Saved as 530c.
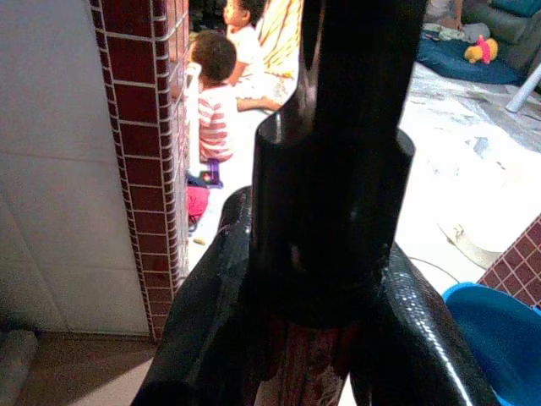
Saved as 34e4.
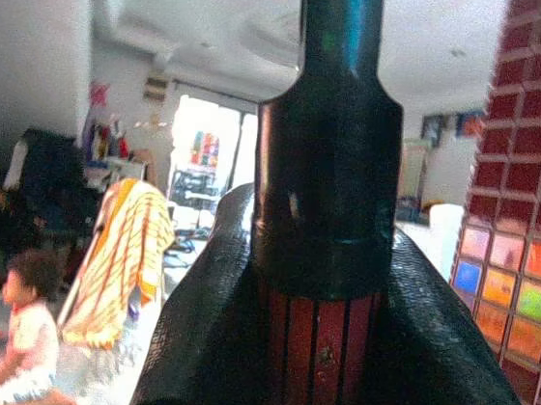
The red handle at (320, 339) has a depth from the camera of 5.9 cm.
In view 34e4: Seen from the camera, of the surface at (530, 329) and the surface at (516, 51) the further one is the surface at (516, 51).
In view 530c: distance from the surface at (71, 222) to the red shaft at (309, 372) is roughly 58.0 cm
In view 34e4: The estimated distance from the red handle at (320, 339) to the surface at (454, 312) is 2.0 cm.
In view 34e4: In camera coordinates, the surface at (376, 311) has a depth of 6.2 cm.
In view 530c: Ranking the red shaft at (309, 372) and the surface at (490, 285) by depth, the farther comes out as the surface at (490, 285).
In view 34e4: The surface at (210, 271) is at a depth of 6.2 cm.
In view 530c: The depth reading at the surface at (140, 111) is 41.3 cm.
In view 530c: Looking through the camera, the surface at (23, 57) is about 36.9 cm away.
